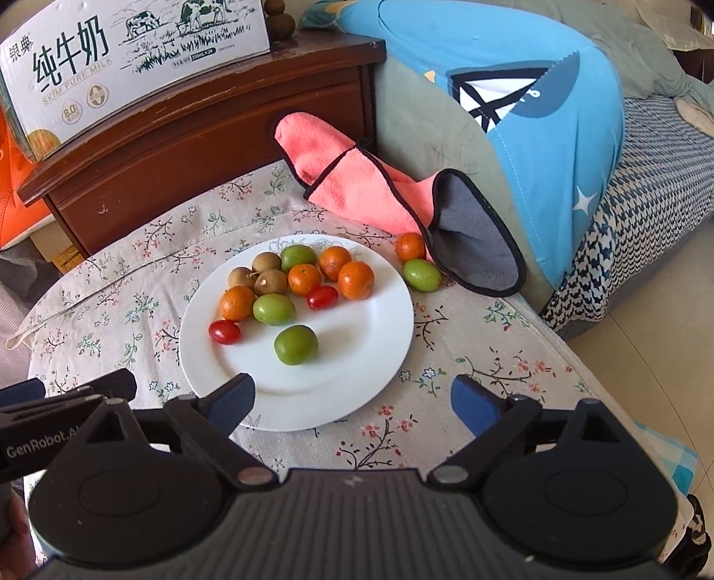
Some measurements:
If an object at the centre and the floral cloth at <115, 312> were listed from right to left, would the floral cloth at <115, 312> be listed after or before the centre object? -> after
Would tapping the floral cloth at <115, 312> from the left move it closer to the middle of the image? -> yes
